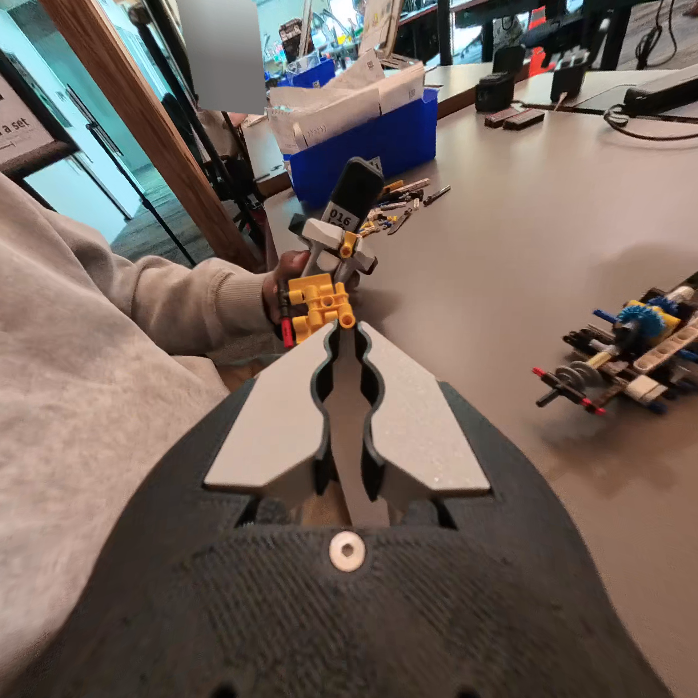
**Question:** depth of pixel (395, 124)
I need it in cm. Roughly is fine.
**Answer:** 51

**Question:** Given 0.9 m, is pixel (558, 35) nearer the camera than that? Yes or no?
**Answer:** no

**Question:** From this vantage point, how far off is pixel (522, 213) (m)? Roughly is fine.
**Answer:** 0.37

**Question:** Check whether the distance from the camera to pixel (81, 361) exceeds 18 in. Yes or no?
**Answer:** no

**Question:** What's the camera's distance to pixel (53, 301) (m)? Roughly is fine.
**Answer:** 0.22

